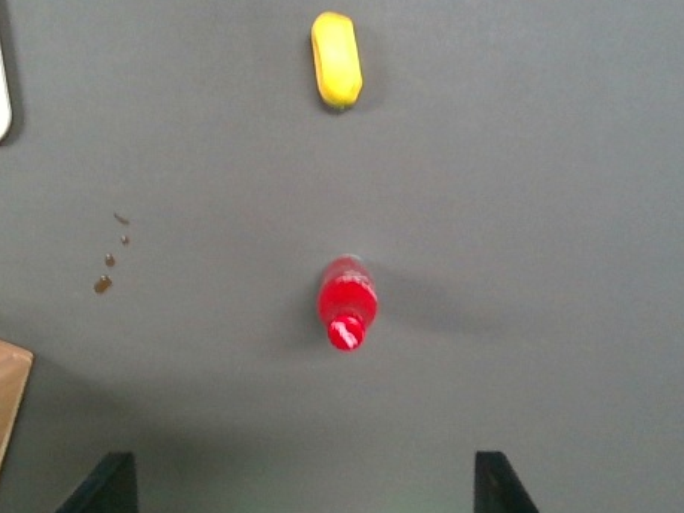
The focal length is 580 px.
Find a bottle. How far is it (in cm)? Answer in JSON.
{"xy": [346, 296], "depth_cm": 47.1}
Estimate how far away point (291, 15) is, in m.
0.558
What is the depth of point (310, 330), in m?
0.617
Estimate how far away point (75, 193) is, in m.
0.592
